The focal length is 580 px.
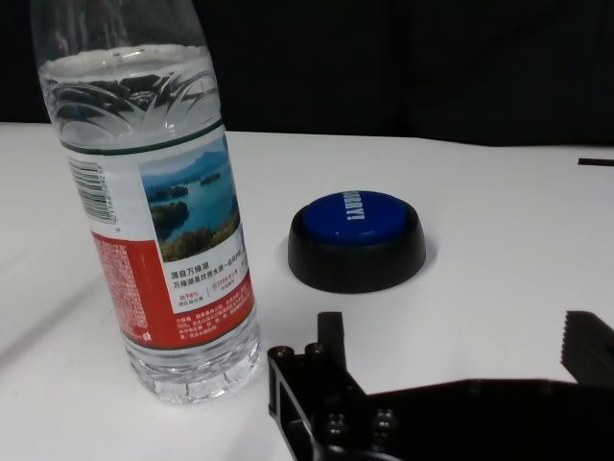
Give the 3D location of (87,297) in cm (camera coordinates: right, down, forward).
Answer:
(-14.1, 3.6, 36.1)

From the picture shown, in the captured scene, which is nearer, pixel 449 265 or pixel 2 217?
pixel 449 265

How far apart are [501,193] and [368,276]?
17.1 centimetres

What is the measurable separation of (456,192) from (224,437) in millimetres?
284

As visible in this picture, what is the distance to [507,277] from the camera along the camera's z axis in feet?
1.130

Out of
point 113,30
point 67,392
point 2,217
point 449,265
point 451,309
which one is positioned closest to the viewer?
point 113,30

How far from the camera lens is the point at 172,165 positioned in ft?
0.691

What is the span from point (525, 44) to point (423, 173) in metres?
0.136

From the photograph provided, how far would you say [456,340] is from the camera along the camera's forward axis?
0.295 metres

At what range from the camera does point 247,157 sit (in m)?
0.571

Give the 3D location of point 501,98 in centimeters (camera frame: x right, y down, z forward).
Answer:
(16.5, -12.5, 52.1)

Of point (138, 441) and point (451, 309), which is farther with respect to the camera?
point (451, 309)

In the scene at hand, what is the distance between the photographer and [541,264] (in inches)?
13.91

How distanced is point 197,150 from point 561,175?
0.353m

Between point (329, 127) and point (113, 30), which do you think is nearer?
point (113, 30)

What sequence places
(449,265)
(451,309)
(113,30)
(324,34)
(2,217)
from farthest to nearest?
(324,34)
(2,217)
(449,265)
(451,309)
(113,30)

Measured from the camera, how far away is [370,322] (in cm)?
31.4

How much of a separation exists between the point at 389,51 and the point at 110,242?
0.414 metres

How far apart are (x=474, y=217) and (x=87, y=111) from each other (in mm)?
293

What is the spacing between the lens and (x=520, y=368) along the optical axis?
10.77 inches

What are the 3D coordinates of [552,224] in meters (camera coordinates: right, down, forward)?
(0.161, -0.010, 0.398)

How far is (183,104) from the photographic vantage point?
0.206m

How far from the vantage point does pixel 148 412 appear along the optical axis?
266 mm
